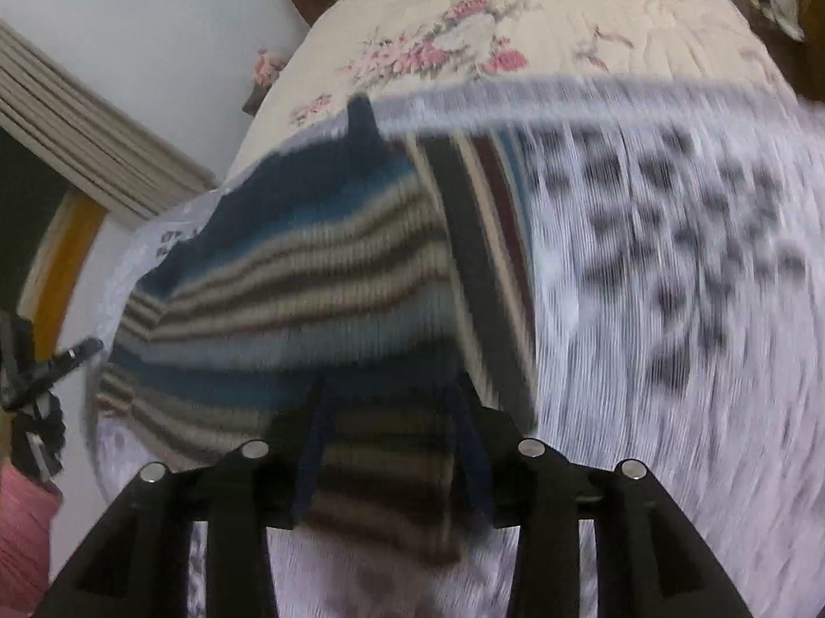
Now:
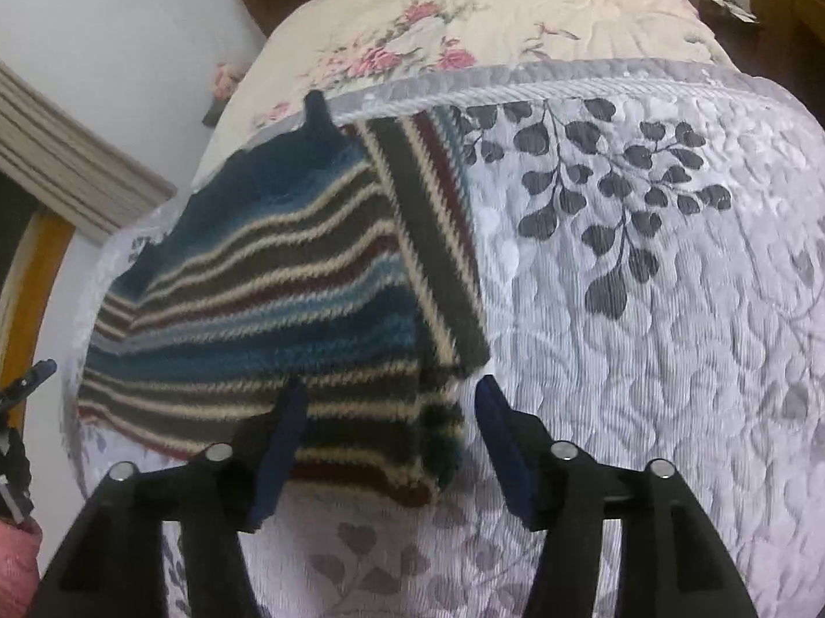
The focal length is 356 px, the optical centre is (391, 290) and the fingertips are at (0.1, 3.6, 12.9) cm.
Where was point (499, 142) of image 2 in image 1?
[566, 174]
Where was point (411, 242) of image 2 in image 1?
[461, 280]
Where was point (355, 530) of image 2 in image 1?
[373, 576]
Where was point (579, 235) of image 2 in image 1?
[648, 297]
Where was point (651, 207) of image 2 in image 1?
[726, 270]
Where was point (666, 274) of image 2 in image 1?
[733, 353]
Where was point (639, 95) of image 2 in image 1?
[717, 131]
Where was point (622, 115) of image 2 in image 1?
[700, 154]
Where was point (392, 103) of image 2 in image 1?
[446, 116]
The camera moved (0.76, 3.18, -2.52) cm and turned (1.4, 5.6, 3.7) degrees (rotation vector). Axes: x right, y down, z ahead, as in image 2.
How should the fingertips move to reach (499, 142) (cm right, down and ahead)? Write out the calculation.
Same point in image 1: (566, 174)
Lens distortion: large, but it has little effect on this depth
With the camera's turn undone = (566, 174) rotated by (-1.4, -5.6, -3.7) degrees = (516, 179)
Shift in y = 179 - 142 = 37 px
Pixels from centre = 179 - 290 = -111 px
Depth = (focal length * move down - pixels from centre * move ahead) / shift = (356 * 3.18 - (-111) * (-2.52)) / 37 = (1132.08 - 279.72) / 37 = 852.36 / 37 = 23.0 cm
Right of the camera ≈ 7.7 cm
Down from the camera ≈ -10.6 cm
Offset = (right, down, depth) - fingertips = (7.7, -10.6, 23.0) - (0.1, 3.6, 12.9) = (7.6, -14.2, 10.1) cm
If I closed now, would that point be between the fingertips? no
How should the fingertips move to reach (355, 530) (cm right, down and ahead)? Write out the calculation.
Same point in image 1: (373, 576)
Lens distortion: too large to triangulate
Depth by eye ≈ 18.2 cm
Right of the camera ≈ -2.3 cm
Down from the camera ≈ 14.8 cm
Offset = (right, down, depth) - fingertips = (-2.3, 14.8, 18.2) - (0.1, 3.6, 12.9) = (-2.4, 11.2, 5.3) cm
If I closed now, would that point be between the fingertips? no
